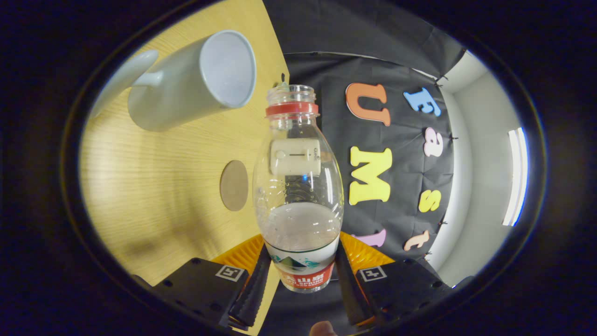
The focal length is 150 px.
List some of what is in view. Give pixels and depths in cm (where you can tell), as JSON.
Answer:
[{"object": "bottle", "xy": [298, 187], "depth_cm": 8.6}, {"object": "tabletop", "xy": [154, 187]}]

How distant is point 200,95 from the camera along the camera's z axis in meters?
0.056

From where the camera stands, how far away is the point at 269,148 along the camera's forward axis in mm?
88

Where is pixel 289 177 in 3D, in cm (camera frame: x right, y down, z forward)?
(-0.8, 0.2, 8.5)

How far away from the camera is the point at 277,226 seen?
89 millimetres

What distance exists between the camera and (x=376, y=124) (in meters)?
0.800

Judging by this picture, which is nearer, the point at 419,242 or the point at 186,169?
the point at 186,169

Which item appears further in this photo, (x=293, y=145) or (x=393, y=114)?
(x=393, y=114)

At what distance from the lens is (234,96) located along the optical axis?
0.079m

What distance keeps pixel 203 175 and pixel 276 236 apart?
16.3cm

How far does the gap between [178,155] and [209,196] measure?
0.085 m

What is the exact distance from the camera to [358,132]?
79.1 cm

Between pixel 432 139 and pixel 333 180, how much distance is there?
1268mm

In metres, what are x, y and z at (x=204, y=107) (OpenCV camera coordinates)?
(-0.058, -0.045, 0.069)

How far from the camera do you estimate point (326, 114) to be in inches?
30.55

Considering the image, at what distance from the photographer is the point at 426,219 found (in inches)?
33.99

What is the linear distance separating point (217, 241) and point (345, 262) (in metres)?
0.193
